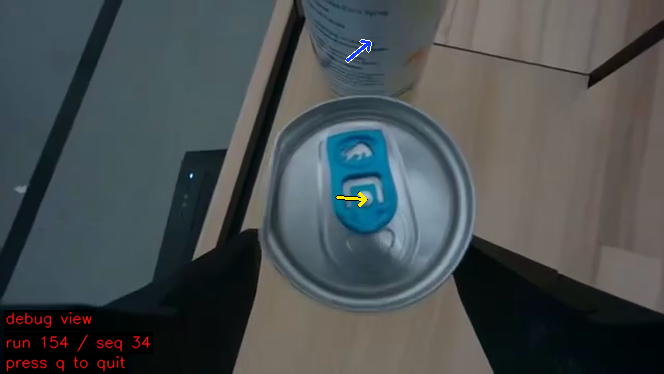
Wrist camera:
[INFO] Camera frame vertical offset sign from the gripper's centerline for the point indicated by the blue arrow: up
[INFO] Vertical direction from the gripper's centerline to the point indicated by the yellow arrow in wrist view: up
